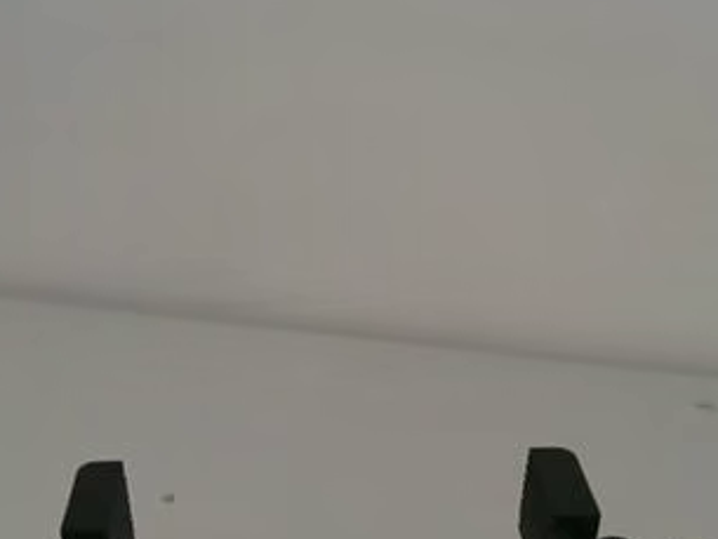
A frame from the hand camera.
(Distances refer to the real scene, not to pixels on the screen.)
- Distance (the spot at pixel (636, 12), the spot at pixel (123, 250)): 10.6 inches
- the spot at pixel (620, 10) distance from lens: 15.8 inches
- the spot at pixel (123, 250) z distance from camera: 19.1 inches
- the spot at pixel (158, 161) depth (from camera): 18.1 inches
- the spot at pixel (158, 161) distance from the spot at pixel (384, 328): 5.6 inches
